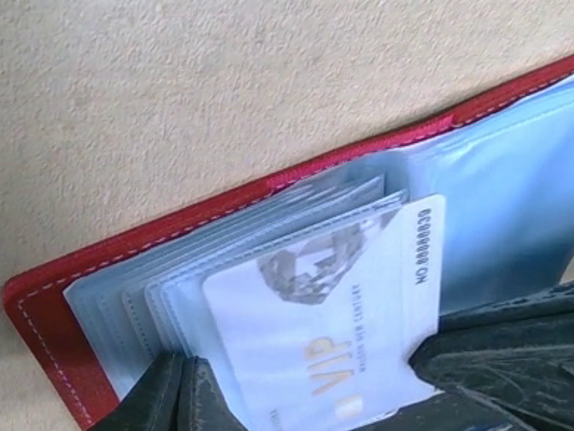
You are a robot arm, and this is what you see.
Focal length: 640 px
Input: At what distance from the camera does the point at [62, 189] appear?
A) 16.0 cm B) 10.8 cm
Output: B)
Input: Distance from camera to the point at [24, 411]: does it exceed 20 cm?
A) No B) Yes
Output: A)
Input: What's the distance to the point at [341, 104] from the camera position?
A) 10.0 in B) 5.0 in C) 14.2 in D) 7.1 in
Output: B)
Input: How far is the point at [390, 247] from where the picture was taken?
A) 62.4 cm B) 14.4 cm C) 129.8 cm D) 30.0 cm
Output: B)
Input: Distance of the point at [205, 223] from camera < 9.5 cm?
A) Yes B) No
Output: B)
